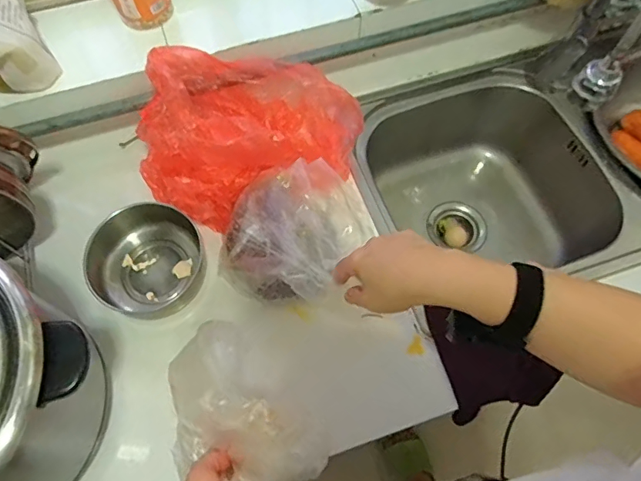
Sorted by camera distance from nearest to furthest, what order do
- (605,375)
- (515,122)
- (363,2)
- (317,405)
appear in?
(605,375) < (317,405) < (363,2) < (515,122)

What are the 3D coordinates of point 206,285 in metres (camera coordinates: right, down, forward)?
(-0.155, 0.061, 0.656)

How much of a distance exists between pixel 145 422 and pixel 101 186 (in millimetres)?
352

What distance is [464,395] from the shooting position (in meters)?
0.643

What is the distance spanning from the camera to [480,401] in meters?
0.644

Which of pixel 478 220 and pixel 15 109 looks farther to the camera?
pixel 478 220

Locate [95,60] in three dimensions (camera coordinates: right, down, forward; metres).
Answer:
(-0.395, -0.315, 0.829)

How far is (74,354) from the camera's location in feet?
1.433

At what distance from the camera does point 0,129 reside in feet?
1.680

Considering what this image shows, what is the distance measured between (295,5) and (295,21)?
4.1 cm

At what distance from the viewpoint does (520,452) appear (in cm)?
100.8

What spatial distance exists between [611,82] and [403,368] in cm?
43.4

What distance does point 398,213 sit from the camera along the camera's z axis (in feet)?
3.169

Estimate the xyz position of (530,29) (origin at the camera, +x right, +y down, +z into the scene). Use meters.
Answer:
(0.354, -0.357, 0.836)

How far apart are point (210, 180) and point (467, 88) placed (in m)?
0.467

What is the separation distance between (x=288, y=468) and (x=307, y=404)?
142 mm

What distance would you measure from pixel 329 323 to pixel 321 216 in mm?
138

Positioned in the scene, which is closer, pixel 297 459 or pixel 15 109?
pixel 297 459

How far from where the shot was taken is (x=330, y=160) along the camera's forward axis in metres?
0.660

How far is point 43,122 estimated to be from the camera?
669 mm

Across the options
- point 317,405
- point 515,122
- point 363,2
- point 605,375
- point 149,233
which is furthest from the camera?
point 515,122

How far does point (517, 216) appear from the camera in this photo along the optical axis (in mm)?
940

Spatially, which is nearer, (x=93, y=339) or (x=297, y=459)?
(x=297, y=459)
